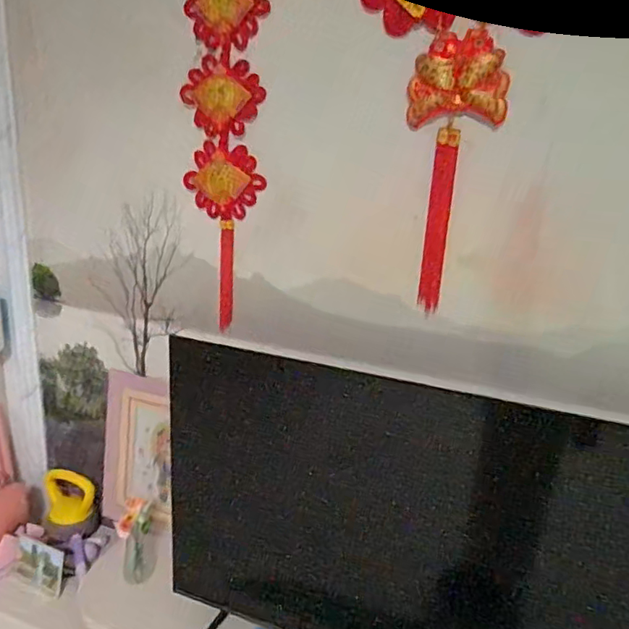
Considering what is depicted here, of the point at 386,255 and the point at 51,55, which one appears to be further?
the point at 51,55

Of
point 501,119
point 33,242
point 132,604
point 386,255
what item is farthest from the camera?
point 33,242

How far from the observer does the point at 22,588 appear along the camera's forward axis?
159.4 cm

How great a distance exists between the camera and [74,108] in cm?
150.8

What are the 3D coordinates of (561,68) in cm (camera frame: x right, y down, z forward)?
(52.0, -51.8, 112.2)

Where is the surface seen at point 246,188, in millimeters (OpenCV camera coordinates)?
(-174, -323, 1365)

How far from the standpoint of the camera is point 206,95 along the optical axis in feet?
4.350

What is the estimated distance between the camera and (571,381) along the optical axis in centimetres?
129.8

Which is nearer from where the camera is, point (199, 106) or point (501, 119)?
point (501, 119)

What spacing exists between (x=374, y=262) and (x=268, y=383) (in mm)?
448

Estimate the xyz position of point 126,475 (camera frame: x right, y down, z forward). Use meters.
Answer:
(-0.601, 0.513, 1.700)

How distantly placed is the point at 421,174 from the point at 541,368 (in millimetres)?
566

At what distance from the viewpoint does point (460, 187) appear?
46.78 inches

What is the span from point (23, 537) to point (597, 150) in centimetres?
187.1

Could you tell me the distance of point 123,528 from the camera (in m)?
1.434

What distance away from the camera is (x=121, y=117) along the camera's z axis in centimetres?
146.7

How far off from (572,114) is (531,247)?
293mm

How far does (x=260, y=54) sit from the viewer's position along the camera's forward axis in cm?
127.1

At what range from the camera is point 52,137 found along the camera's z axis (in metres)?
1.544

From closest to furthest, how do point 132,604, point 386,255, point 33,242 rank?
point 386,255, point 132,604, point 33,242

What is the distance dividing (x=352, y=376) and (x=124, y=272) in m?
0.736

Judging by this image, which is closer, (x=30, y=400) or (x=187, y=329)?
(x=187, y=329)

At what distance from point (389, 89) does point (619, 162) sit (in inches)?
20.49
